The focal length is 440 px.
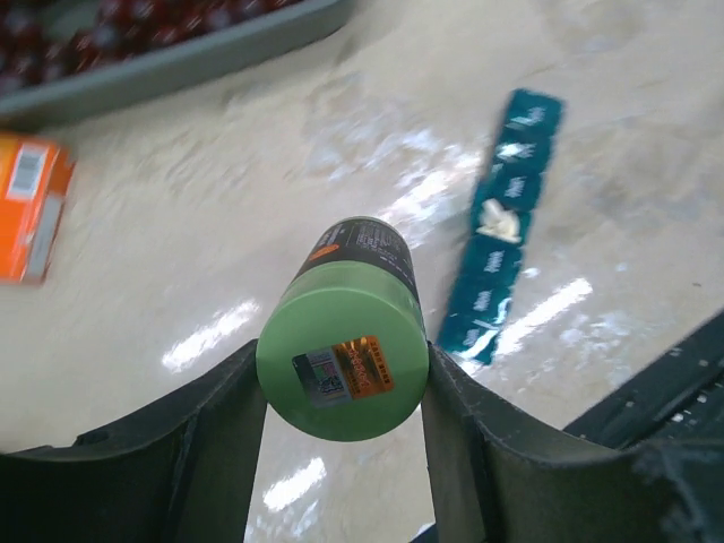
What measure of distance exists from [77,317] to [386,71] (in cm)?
29.6

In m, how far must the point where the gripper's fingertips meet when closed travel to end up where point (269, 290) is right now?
0.190

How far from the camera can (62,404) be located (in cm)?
31.4

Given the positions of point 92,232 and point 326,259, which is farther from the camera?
point 92,232

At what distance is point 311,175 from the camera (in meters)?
0.334

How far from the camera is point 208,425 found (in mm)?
86

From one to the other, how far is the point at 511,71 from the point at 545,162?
0.086 m

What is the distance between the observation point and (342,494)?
1.036 feet

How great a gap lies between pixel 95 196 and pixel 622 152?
0.406m

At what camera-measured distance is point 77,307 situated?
32.0 centimetres

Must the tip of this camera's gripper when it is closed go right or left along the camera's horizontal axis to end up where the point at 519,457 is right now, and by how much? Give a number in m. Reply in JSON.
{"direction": "right", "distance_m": 0.027}

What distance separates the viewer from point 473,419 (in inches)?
3.24

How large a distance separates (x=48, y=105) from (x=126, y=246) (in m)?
0.102

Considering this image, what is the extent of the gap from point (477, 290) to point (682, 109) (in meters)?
0.229

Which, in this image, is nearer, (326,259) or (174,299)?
(326,259)

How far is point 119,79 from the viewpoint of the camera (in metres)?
0.275

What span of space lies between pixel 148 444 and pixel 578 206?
34.4 centimetres

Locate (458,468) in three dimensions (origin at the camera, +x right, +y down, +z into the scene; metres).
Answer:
(0.018, 0.039, 0.088)

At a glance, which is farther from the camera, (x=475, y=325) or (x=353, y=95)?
(x=353, y=95)

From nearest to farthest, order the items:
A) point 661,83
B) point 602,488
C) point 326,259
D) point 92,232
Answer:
1. point 602,488
2. point 326,259
3. point 92,232
4. point 661,83

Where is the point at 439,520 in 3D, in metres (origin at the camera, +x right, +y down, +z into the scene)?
(0.017, 0.061, 0.108)

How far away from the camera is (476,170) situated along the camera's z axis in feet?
1.109

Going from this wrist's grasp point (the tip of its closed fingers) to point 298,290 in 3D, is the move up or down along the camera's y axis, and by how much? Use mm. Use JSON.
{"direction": "up", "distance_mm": 20}

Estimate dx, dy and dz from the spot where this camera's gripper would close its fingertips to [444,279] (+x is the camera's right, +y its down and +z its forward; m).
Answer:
(0.064, -0.021, 0.182)

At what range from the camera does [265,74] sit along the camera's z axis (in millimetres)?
339

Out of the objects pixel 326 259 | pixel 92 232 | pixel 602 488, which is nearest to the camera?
pixel 602 488

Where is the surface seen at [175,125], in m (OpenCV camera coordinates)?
(-0.147, -0.114, 0.333)
